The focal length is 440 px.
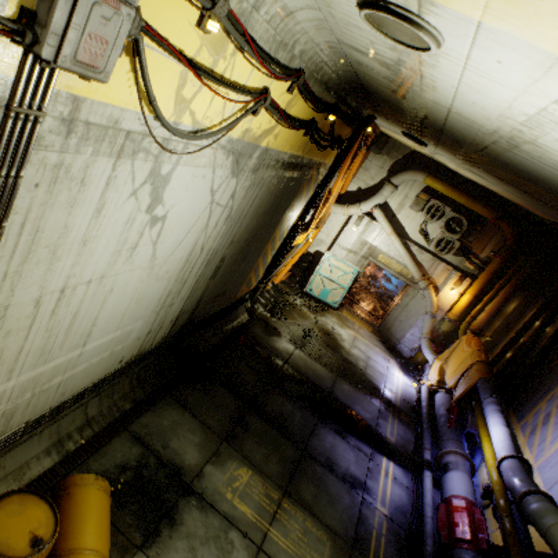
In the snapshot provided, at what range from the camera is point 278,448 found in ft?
32.0

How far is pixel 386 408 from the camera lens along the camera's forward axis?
46.9ft

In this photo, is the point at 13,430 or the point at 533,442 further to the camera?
the point at 533,442

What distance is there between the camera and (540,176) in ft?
27.4

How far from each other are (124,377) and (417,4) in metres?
7.39

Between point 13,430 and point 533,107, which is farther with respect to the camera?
point 13,430

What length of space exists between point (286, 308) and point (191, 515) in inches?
399

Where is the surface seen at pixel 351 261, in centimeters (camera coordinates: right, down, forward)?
(300, -79, 1957)

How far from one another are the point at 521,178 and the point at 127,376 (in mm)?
9102

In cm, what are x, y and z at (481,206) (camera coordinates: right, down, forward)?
(731, -272, 1729)

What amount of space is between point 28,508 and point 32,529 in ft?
0.77

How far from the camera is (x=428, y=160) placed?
18.1m

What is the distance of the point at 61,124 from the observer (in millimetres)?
3197

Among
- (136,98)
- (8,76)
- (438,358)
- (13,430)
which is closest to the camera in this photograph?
(8,76)

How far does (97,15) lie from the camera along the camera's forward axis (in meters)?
2.68

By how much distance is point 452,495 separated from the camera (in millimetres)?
10874

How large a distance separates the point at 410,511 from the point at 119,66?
35.4ft

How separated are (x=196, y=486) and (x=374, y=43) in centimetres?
726

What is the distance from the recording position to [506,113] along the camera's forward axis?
17.7 ft

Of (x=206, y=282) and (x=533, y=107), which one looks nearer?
(x=533, y=107)

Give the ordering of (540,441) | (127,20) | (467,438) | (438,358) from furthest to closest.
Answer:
(438,358), (467,438), (540,441), (127,20)

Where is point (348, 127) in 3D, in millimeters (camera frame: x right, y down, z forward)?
(1821, -4120, 12167)

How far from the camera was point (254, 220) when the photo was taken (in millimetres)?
9555
